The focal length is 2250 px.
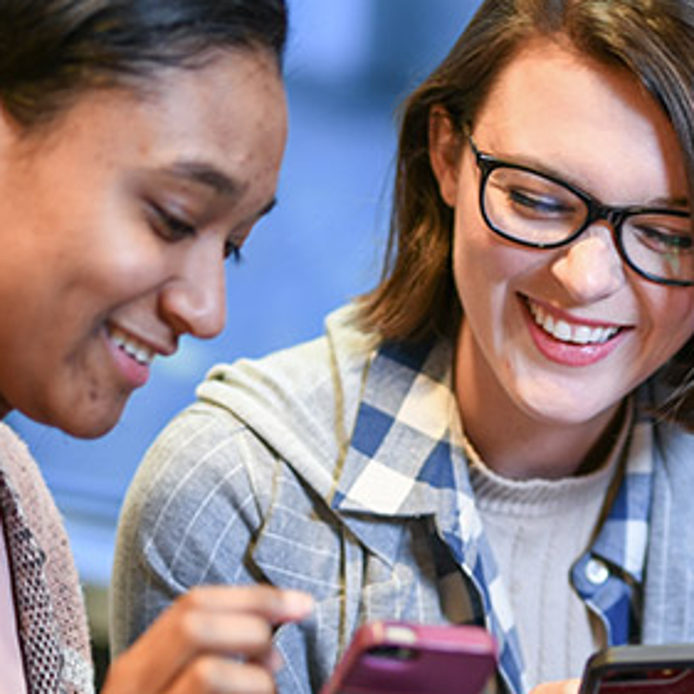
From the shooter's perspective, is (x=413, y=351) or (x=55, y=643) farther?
(x=413, y=351)

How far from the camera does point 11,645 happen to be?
1422mm

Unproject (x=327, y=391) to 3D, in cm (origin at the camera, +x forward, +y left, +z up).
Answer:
(175, 2, -3)

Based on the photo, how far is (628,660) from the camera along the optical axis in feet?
4.27

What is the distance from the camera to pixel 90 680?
4.97 feet

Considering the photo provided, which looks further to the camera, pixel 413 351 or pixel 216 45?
pixel 413 351

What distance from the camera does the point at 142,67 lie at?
4.15 ft

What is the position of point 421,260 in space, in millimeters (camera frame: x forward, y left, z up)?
(1782, -58, 68)

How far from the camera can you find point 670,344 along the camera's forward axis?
5.53 ft

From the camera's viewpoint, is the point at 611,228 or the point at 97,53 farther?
the point at 611,228

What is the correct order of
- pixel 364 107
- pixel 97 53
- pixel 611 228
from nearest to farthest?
pixel 97 53
pixel 611 228
pixel 364 107

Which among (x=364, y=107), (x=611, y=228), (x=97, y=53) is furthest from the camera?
(x=364, y=107)

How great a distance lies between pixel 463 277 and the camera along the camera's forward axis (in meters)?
1.69

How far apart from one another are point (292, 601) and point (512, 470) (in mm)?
635

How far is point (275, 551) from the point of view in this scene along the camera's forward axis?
1665 millimetres

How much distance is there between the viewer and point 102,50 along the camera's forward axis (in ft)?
4.12

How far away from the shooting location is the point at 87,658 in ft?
4.97

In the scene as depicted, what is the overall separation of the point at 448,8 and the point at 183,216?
3.16 m

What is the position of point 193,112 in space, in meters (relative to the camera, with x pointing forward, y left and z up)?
(1.28, 0.08, 0.13)

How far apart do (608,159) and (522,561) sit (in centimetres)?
34

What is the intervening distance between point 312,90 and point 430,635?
362cm

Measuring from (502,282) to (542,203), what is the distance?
7cm
